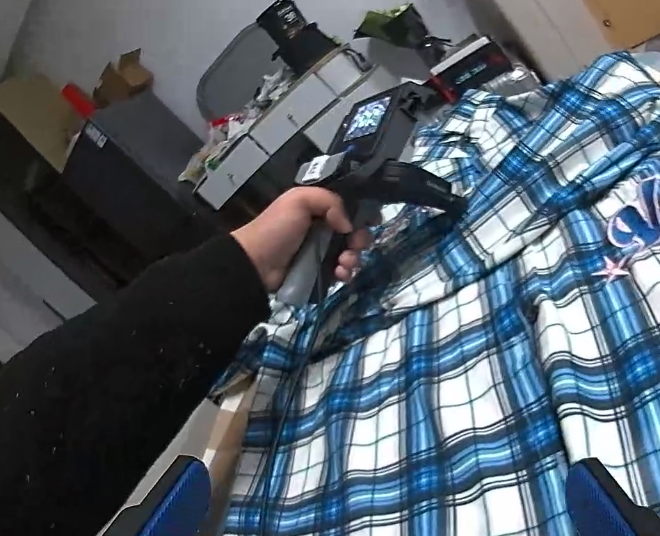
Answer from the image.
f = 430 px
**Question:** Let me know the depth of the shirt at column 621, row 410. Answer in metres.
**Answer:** Around 0.16 m

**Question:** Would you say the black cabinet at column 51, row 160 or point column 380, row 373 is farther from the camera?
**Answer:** The black cabinet at column 51, row 160

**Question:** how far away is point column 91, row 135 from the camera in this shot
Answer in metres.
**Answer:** Around 1.80 m

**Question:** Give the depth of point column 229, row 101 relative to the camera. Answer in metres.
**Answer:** Around 2.02 m

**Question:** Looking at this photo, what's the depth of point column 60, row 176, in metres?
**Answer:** Around 2.08 m

